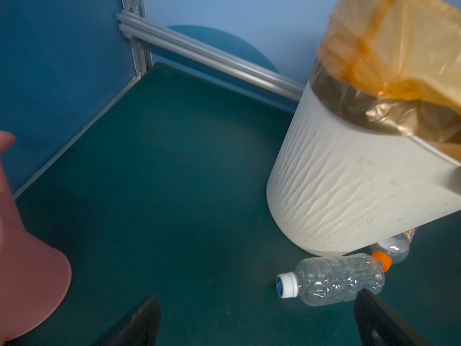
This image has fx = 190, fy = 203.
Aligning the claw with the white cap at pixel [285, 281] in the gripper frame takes 4.7 centimetres to the right and 13.7 centimetres down.
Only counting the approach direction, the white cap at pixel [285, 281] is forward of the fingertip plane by 12.4 centimetres.
